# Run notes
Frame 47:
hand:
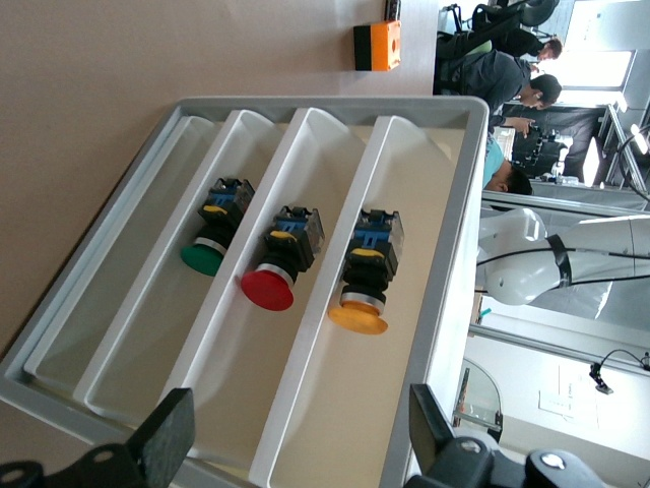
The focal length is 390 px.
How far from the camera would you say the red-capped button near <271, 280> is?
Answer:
26.3cm
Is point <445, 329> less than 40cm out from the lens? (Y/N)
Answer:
Y
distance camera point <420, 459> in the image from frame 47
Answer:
13.0cm
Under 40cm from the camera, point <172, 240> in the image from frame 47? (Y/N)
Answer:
Y
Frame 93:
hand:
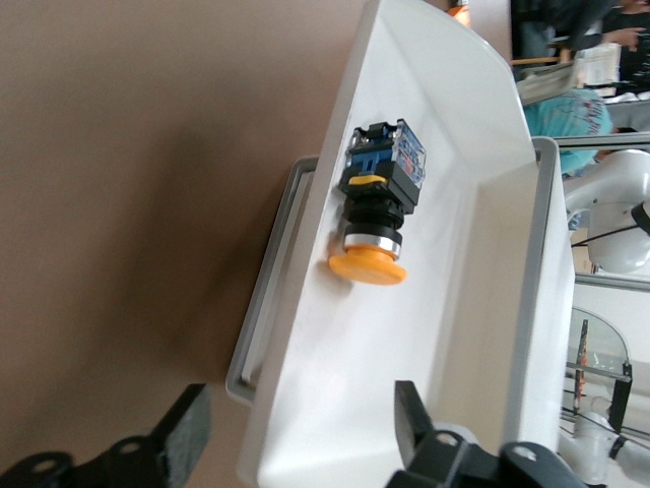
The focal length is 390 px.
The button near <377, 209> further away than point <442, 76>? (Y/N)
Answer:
N
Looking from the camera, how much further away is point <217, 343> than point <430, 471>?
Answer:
32.5cm
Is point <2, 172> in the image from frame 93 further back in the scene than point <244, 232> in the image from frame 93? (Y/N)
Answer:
N
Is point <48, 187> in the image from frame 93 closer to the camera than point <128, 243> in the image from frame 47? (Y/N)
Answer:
Y
